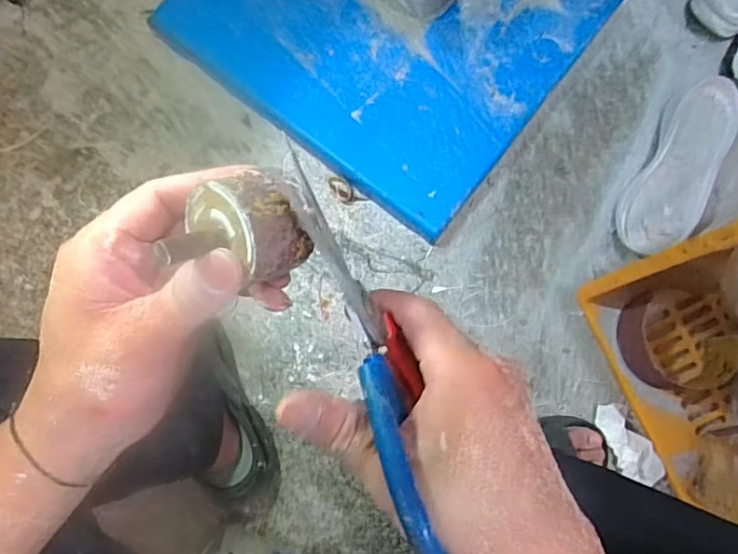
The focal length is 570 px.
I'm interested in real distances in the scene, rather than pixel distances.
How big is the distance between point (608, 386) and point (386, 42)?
22.15 inches

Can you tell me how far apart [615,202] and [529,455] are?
2.267 ft

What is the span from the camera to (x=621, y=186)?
825mm

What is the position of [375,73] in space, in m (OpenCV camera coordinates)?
(0.008, -0.273, 0.803)

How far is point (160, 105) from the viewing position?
852 millimetres

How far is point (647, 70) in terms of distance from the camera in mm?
871

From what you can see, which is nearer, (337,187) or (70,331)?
(70,331)

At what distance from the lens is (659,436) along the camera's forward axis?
75.5cm

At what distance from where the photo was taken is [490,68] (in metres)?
0.806

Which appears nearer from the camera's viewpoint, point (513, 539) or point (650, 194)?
point (513, 539)

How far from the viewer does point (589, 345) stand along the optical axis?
0.790 meters

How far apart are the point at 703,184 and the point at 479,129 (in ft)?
1.070

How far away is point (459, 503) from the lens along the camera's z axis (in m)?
0.204

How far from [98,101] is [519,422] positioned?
83.3cm

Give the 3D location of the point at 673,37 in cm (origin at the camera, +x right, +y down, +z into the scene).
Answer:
(44.5, -34.5, 87.7)

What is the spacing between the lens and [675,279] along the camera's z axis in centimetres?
74.4

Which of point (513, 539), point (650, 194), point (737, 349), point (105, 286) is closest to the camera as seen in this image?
point (513, 539)

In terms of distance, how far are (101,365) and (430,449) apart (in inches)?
5.18

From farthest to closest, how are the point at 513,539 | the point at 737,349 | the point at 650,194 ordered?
1. the point at 650,194
2. the point at 737,349
3. the point at 513,539

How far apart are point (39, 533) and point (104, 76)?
76.6cm

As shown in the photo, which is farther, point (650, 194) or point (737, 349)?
point (650, 194)

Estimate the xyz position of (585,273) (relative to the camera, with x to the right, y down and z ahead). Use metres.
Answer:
(0.307, 0.000, 0.815)

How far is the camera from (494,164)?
795 millimetres
